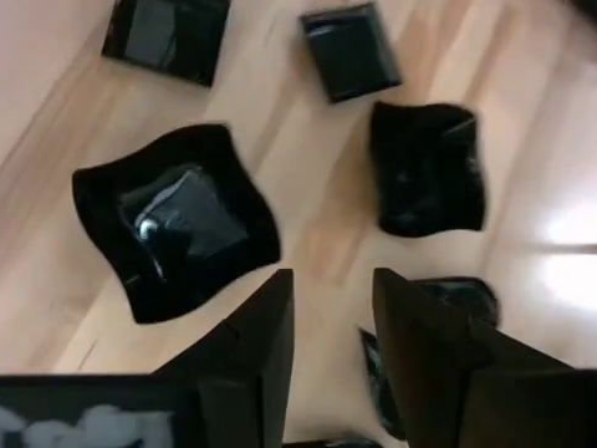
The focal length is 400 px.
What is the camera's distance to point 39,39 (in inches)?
8.93

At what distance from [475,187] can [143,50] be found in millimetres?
229

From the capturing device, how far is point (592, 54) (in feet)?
1.202

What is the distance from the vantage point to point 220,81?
0.257 meters

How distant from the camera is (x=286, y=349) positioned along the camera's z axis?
85 millimetres

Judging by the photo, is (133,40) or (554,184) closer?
(133,40)

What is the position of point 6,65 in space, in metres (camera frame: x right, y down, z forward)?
(-0.159, -0.087, 0.221)

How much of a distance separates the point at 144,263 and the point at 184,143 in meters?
0.066

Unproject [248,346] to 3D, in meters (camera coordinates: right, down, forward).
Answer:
(-0.008, 0.020, 0.065)

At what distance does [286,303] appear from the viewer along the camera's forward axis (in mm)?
85

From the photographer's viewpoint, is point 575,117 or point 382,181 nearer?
point 382,181

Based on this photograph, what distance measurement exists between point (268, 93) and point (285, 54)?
0.032 meters

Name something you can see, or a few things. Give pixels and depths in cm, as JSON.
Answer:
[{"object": "wavy square plate", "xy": [177, 237], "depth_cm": 21.3}]

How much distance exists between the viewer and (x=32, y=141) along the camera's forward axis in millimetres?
222

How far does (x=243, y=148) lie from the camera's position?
0.259 metres

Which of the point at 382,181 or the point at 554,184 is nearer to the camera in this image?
the point at 382,181

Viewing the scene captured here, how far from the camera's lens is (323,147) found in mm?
276

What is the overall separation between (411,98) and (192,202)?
0.185 metres
